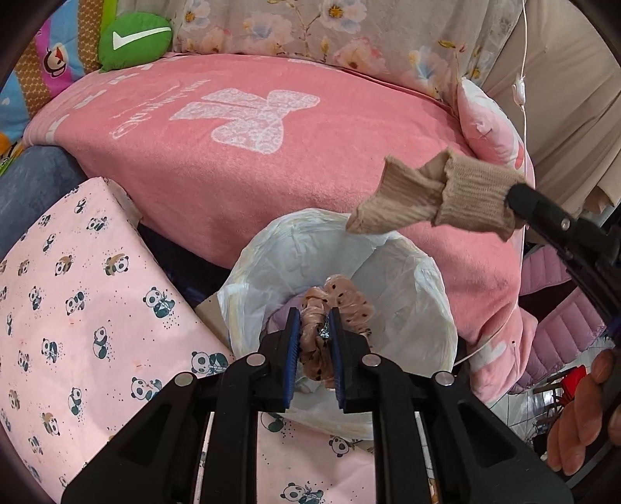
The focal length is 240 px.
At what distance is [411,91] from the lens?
63.7 cm

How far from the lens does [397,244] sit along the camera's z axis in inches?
11.32

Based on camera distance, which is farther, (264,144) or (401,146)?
(401,146)

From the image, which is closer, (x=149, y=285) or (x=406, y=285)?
(x=149, y=285)

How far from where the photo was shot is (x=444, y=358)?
210mm

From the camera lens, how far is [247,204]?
30.3 cm

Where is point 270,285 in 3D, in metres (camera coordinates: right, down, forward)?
(-0.060, 0.041, 0.312)

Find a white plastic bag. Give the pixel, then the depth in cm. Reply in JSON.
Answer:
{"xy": [419, 310], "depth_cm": 27.4}

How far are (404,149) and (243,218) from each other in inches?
11.94

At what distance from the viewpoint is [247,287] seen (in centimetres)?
21.8

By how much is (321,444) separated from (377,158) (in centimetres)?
37.7

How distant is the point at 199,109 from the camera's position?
12.73 inches

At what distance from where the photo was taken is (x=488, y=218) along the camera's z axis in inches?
4.09

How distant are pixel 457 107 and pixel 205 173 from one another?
811 mm

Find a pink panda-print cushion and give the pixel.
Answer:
(89, 310)

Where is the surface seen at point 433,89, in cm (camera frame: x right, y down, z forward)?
(41.1, -57.5, 61.3)

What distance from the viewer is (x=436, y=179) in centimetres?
11.1

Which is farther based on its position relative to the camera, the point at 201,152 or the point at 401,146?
the point at 401,146

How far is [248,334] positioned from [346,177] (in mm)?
221
